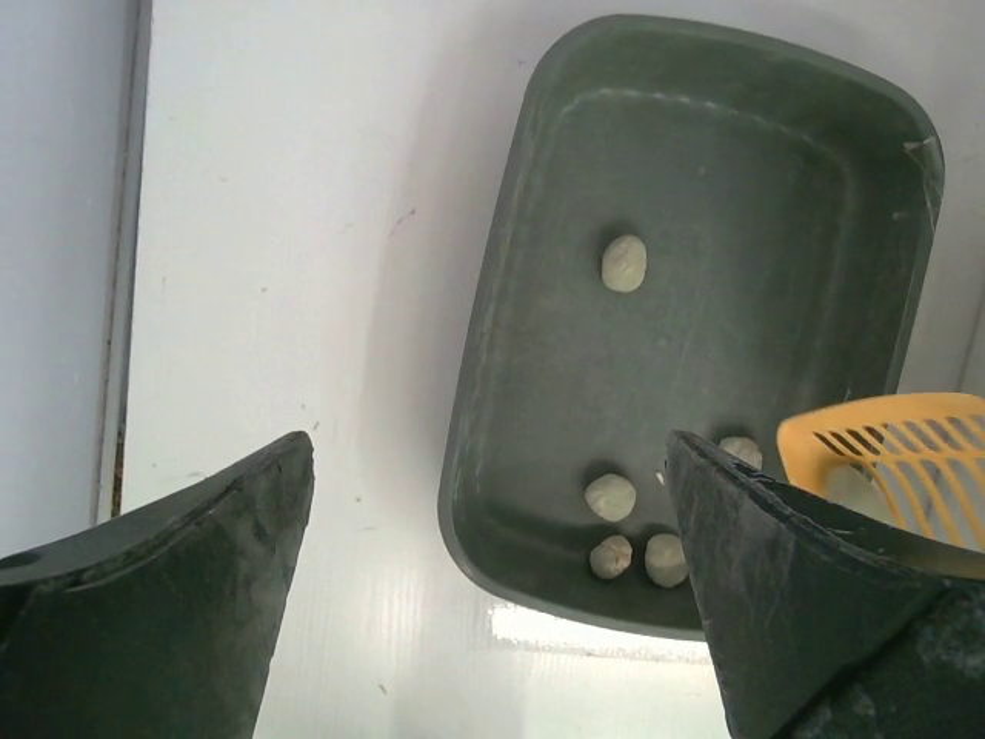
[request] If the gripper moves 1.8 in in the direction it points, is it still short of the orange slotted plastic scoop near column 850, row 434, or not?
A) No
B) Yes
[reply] B)
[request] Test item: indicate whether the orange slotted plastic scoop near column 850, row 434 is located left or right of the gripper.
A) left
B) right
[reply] B)
